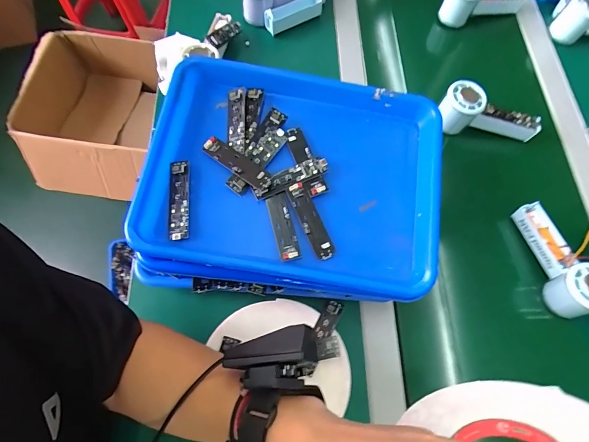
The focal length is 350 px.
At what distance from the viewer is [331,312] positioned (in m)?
0.42

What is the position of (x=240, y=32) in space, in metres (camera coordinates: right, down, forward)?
(-0.089, -0.309, 0.571)

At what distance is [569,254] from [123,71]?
1.20 metres

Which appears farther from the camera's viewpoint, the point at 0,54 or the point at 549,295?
the point at 0,54

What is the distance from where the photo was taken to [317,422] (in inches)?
9.43

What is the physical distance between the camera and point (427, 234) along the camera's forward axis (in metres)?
0.39

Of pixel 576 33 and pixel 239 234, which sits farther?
pixel 576 33

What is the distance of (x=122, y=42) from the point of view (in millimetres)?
970

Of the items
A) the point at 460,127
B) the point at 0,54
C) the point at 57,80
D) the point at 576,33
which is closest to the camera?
the point at 460,127

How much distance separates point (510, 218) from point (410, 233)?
19.9cm

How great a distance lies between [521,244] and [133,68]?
3.639ft

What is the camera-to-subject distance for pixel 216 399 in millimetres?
282

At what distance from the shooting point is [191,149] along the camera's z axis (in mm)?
406

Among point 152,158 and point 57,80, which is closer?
point 152,158

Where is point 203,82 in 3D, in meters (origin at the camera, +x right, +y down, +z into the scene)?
(-0.109, -0.165, 0.418)

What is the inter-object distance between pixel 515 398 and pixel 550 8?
0.72m

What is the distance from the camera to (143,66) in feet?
3.42

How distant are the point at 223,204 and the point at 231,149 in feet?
0.22

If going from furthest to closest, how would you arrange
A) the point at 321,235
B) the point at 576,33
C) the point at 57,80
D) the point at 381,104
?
the point at 57,80, the point at 576,33, the point at 381,104, the point at 321,235

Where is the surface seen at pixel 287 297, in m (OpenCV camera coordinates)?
(-0.008, 0.094, 0.425)

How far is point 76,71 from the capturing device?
1111mm

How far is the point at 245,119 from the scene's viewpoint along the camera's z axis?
16.56 inches

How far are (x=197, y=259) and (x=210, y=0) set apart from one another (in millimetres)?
607
